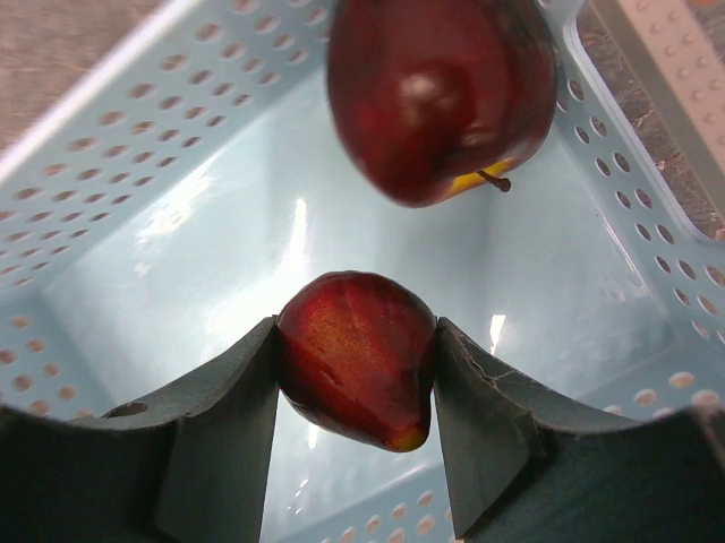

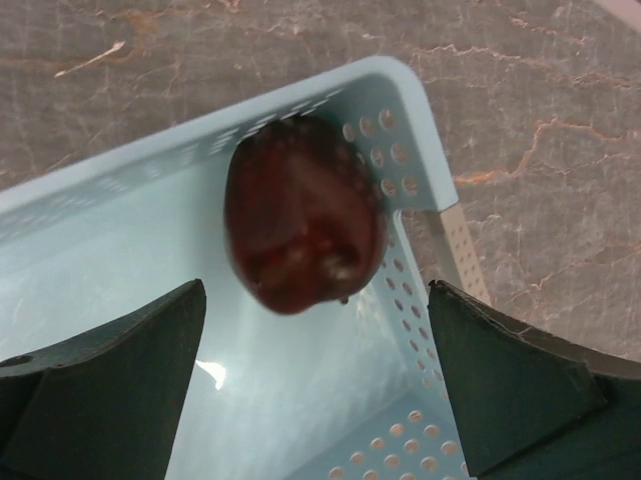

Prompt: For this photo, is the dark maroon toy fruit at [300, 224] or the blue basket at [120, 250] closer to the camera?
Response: the dark maroon toy fruit

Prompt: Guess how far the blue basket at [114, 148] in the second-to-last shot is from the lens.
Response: 16 centimetres

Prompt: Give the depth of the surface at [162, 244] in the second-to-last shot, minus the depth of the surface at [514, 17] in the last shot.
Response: -4 centimetres

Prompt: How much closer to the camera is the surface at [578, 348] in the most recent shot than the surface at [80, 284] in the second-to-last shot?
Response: 15 centimetres

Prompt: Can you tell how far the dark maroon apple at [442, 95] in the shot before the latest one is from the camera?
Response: 13 centimetres

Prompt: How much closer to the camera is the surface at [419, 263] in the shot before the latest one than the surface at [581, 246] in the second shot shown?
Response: 12 centimetres

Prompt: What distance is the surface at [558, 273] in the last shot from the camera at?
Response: 31 centimetres

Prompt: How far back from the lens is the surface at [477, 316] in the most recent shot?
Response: 10 centimetres

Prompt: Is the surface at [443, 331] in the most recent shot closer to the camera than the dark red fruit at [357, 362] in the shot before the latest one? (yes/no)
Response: no

